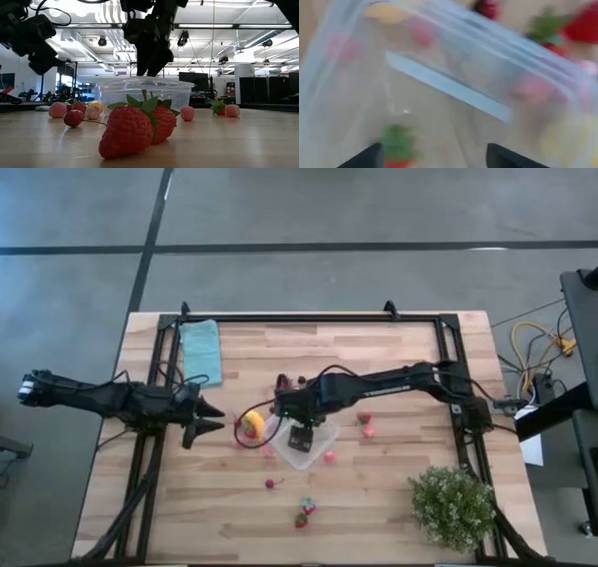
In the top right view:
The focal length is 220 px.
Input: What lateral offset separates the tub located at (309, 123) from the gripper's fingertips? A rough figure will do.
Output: left 11 centimetres
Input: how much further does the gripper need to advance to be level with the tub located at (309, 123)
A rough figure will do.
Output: 9 centimetres
